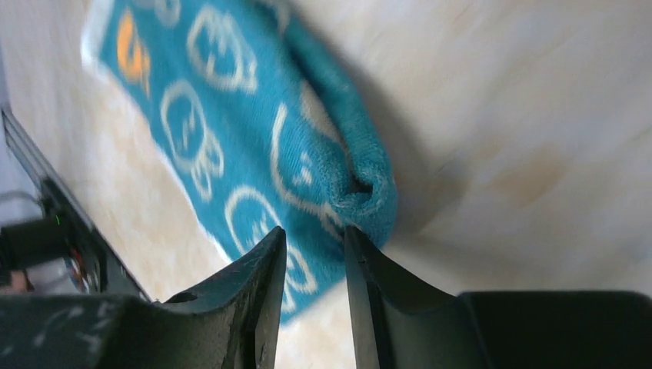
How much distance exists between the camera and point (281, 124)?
141 mm

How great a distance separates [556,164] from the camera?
10.2cm

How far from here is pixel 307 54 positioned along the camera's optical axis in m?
0.139

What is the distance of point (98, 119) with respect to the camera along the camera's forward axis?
0.316 meters

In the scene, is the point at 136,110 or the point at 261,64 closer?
the point at 261,64

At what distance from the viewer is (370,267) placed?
95mm

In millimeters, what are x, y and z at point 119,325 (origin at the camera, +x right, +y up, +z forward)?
(-20, -14, 32)

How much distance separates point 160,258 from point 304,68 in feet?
0.783

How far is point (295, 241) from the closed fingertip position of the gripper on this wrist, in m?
0.013

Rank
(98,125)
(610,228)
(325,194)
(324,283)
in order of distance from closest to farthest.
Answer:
(610,228), (325,194), (324,283), (98,125)

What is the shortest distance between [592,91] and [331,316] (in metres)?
0.148

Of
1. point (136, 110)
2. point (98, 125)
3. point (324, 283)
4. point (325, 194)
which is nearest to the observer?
point (325, 194)

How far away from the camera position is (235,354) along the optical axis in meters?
0.062

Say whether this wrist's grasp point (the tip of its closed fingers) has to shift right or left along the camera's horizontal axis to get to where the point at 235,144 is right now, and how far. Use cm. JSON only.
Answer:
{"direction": "left", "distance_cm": 4.1}

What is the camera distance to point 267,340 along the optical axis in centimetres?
9.8

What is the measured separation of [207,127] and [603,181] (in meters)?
0.169

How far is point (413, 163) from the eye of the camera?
0.131m

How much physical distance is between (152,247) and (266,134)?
21.7 cm

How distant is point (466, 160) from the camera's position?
0.388 feet

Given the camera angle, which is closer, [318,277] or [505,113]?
[505,113]

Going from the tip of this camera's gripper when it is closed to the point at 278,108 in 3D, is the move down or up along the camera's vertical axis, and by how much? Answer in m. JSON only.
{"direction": "up", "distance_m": 0.054}

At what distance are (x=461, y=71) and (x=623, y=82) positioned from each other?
0.043 m

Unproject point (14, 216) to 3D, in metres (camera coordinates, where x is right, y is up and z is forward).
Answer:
(-0.614, -0.058, 0.647)

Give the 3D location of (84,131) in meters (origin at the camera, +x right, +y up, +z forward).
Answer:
(-0.254, 0.058, 0.345)

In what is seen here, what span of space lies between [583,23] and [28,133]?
2.153ft

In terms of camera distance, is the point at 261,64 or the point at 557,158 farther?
the point at 261,64

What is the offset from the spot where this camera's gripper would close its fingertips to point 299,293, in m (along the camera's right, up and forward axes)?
(-0.010, -0.034, 0.020)
